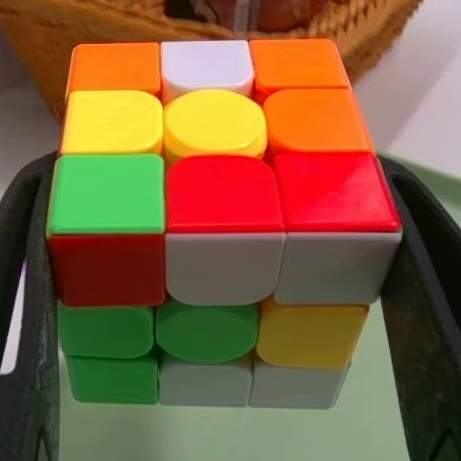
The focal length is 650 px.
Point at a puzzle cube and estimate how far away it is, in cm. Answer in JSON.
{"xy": [225, 225], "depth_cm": 10.0}
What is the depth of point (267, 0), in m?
0.391
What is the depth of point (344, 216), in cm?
10.0
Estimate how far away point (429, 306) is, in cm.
8.7
